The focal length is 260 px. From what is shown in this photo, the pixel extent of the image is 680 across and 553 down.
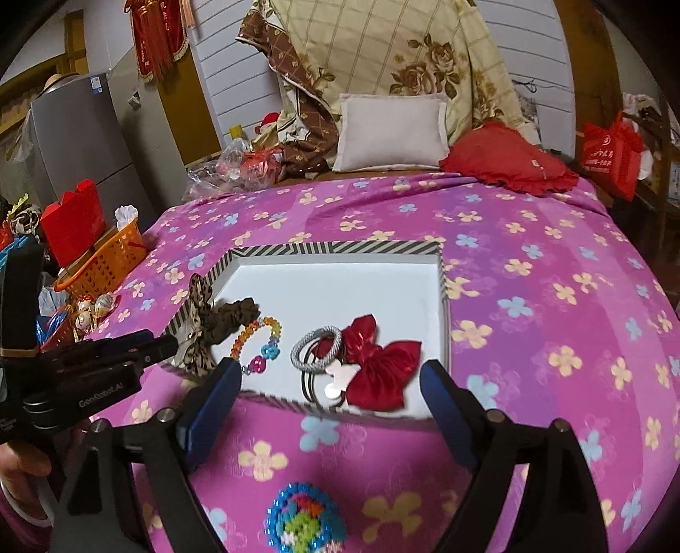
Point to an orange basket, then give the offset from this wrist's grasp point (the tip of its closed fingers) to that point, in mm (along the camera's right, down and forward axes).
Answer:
[106,260], offset (-585, -119, 371)

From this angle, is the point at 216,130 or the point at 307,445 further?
the point at 216,130

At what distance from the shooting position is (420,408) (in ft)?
0.637

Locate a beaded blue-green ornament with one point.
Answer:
(304, 523)

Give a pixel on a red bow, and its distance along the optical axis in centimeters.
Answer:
(378, 366), 21.1 centimeters

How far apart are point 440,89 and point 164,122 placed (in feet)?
5.155

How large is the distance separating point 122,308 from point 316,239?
1.473 ft

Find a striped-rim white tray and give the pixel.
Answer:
(336, 248)

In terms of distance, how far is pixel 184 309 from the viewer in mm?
325

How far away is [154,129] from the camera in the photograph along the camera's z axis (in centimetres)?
118.6

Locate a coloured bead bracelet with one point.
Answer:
(255, 340)

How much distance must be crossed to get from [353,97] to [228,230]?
2.483 feet

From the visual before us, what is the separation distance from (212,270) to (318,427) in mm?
284

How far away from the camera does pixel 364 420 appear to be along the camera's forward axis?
0.598 feet

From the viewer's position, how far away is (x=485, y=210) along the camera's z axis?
414 millimetres

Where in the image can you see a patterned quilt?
[383, 55]

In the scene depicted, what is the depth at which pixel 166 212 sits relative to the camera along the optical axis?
82.9 centimetres

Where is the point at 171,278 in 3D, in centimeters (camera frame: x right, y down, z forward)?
(-31.8, -2.6, 46.3)

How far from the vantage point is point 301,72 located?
71.0 cm

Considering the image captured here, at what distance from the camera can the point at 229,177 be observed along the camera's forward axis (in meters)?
0.931

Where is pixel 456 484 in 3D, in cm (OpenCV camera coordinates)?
(9.6, 14.5, 13.7)

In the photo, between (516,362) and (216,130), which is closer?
(516,362)

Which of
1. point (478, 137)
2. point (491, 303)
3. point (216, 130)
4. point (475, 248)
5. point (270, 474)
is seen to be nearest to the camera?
point (270, 474)
